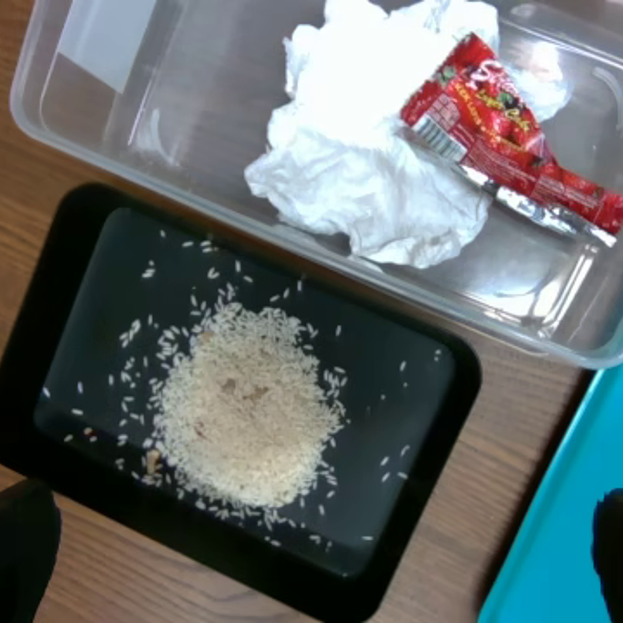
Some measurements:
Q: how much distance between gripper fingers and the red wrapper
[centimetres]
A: 27.3
